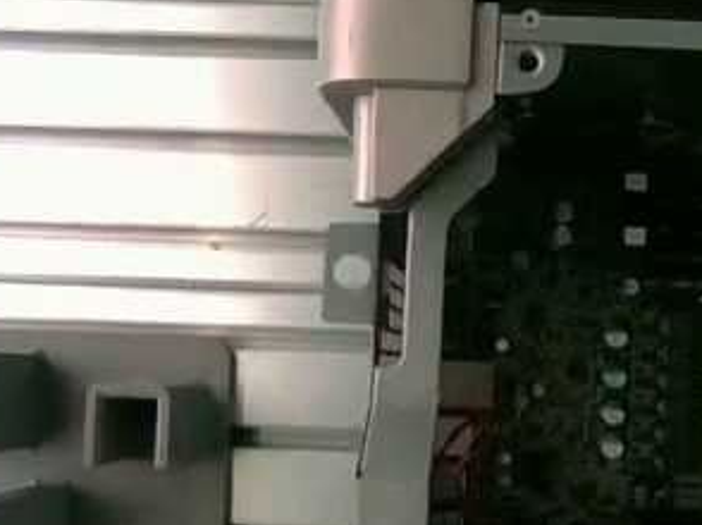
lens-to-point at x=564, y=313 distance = 35.4 cm.
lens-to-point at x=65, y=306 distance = 40.8 cm.
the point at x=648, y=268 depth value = 34.9 cm.
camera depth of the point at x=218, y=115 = 40.8 cm.
